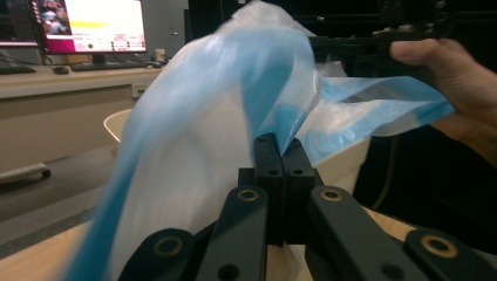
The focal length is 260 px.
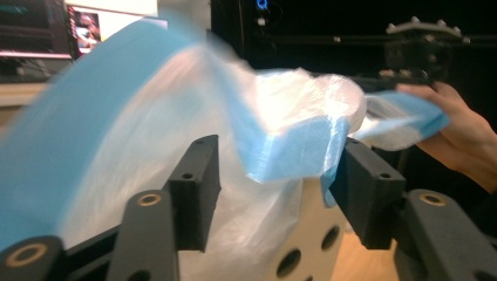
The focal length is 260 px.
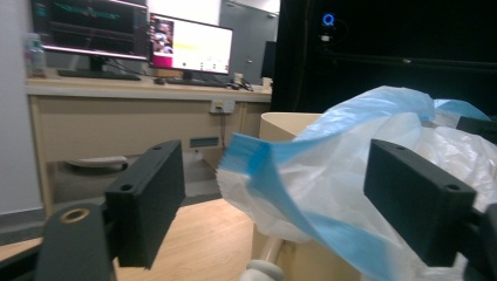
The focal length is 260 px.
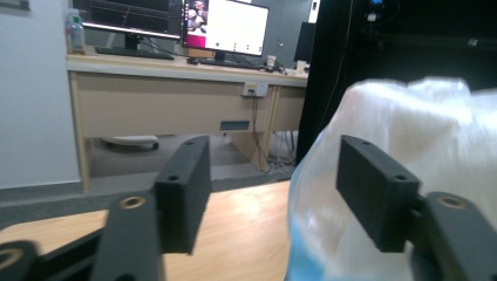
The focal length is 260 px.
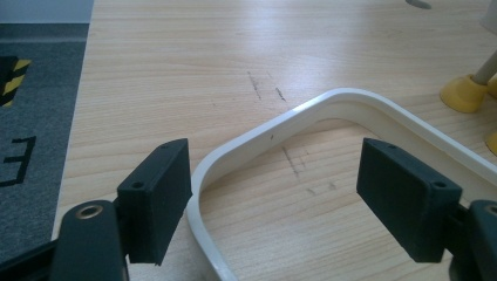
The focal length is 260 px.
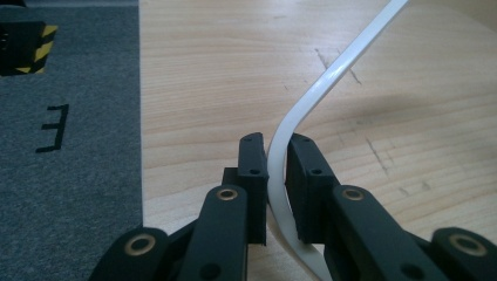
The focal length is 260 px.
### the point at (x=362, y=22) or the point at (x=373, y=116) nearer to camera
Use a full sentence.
Comparing how far the point at (x=362, y=22) and the point at (x=373, y=116) are from the camera, the nearer is the point at (x=373, y=116).

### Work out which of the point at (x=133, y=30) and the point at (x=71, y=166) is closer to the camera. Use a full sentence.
Between the point at (x=133, y=30) and the point at (x=71, y=166), the one more in the foreground is the point at (x=71, y=166).

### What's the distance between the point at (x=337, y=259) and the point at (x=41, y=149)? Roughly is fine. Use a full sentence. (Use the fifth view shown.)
The direct distance between the point at (x=337, y=259) and the point at (x=41, y=149) works out to 40 inches.

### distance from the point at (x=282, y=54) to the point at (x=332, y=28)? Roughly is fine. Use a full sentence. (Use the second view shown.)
The vector from the point at (x=282, y=54) to the point at (x=332, y=28) has a length of 13 inches.

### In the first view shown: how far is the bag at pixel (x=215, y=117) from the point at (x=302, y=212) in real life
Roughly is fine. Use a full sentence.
The distance separating the point at (x=302, y=212) and the bag at pixel (x=215, y=117) is roughly 3 inches.

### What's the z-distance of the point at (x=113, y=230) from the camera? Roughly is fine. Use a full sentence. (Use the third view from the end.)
From where the picture was taken, the point at (x=113, y=230) is about 2 inches away.

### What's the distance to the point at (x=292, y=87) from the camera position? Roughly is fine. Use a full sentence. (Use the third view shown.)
The depth of the point at (x=292, y=87) is 62 inches.

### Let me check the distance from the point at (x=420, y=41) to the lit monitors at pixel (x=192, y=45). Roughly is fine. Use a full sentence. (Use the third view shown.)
The straight-line distance between the point at (x=420, y=41) and the lit monitors at pixel (x=192, y=45) is 54 inches.

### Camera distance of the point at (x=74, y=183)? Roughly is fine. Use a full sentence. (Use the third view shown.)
The camera is separated from the point at (x=74, y=183) by 66 inches.

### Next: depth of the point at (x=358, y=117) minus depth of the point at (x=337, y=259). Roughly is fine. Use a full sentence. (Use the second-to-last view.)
Taking the point at (x=337, y=259) as the reference, the point at (x=358, y=117) is farther away by 3 inches.

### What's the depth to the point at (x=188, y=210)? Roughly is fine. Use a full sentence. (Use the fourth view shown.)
The estimated depth of the point at (x=188, y=210) from the camera is 3 inches.

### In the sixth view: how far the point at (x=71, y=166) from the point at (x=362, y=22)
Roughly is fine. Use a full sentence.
The segment joining the point at (x=71, y=166) and the point at (x=362, y=22) has a length of 34 inches.

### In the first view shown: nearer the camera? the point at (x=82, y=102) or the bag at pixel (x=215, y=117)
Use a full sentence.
From the camera's viewpoint, the closer of the point at (x=82, y=102) and the bag at pixel (x=215, y=117) is the bag at pixel (x=215, y=117).

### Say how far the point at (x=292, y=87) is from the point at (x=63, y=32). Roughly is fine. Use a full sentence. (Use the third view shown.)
The distance from the point at (x=292, y=87) to the point at (x=63, y=32) is 53 inches.

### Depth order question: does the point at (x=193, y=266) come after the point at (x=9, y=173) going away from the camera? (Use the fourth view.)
no

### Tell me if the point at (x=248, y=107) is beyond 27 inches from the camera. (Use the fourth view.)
yes

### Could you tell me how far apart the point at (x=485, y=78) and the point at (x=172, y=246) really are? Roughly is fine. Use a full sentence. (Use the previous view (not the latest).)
The point at (x=485, y=78) and the point at (x=172, y=246) sit about 12 inches from each other.

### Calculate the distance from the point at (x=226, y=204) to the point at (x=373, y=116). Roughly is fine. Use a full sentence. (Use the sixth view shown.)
Taking depth into account, the point at (x=226, y=204) and the point at (x=373, y=116) are 6 inches apart.

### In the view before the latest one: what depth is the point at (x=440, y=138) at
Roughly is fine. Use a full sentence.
The scene depth at the point at (x=440, y=138) is 7 inches.

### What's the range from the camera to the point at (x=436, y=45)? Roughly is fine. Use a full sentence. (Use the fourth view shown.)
The image puts the point at (x=436, y=45) at a depth of 44 inches.

